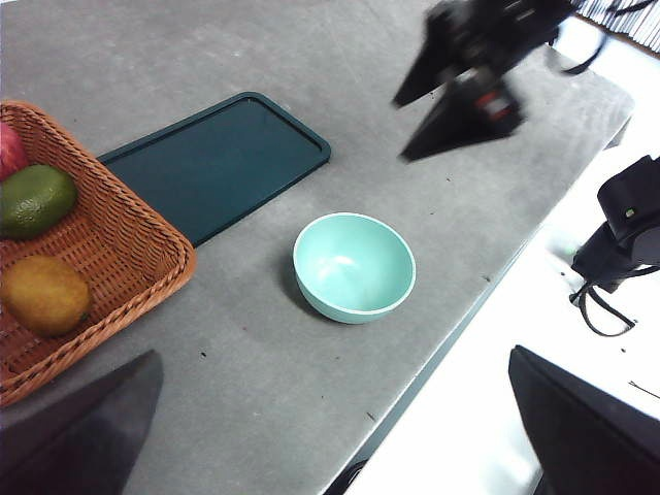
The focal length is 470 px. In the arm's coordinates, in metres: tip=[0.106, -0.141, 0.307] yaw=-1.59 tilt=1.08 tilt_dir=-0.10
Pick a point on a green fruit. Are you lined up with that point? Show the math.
Green fruit: pixel (37, 195)
Where the gripper would land, going straight down: below the picture
Offset right in the picture ≈ -0.241 m
Offset up in the picture ≈ 0.254 m
Picture right, in the arm's axes = (cos(yaw), sin(yaw)) = (cos(-1.59), sin(-1.59)) = (-0.019, -1.000)
Picture up, in the arm's axes = (-sin(yaw), cos(yaw)) = (1.000, -0.019)
Move = offset right · picture right + offset up · picture up = -0.241 · (-0.019, -1.000) + 0.254 · (1.000, -0.019) = (0.259, 0.236) m
Goal = tip + move = (0.106, -0.141) + (0.259, 0.236) = (0.365, 0.095) m
Distance to move = √(0.259² + 0.236²) = 0.350 m
Lined up (within 0.02 m)? 0.350 ≥ 0.02, so no
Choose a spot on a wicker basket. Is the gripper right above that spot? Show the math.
Wicker basket: pixel (131, 257)
Where the gripper would land, going straight down: below the picture
Offset right in the picture ≈ -0.161 m
Offset up in the picture ≈ 0.229 m
Picture right, in the arm's axes = (cos(yaw), sin(yaw)) = (cos(-1.59), sin(-1.59)) = (-0.019, -1.000)
Picture up, in the arm's axes = (-sin(yaw), cos(yaw)) = (1.000, -0.019)
Move = offset right · picture right + offset up · picture up = -0.161 · (-0.019, -1.000) + 0.229 · (1.000, -0.019) = (0.232, 0.157) m
Goal = tip + move = (0.106, -0.141) + (0.232, 0.157) = (0.338, 0.016) m
Distance to move = √(0.232² + 0.157²) = 0.280 m
Lined up (within 0.02 m)? 0.280 ≥ 0.02, so no
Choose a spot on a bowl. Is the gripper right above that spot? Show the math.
Bowl: pixel (354, 265)
Where the gripper would land, going straight down: below the picture
Offset right in the picture ≈ 0.056 m
Offset up in the picture ≈ 0.256 m
Picture right, in the arm's axes = (cos(yaw), sin(yaw)) = (cos(-1.59), sin(-1.59)) = (-0.019, -1.000)
Picture up, in the arm's axes = (-sin(yaw), cos(yaw)) = (1.000, -0.019)
Move = offset right · picture right + offset up · picture up = 0.056 · (-0.019, -1.000) + 0.256 · (1.000, -0.019) = (0.255, -0.061) m
Goal = tip + move = (0.106, -0.141) + (0.255, -0.061) = (0.361, -0.202) m
Distance to move = √(0.255² + (-0.061)²) = 0.262 m
Lined up (within 0.02 m)? 0.262 ≥ 0.02, so no
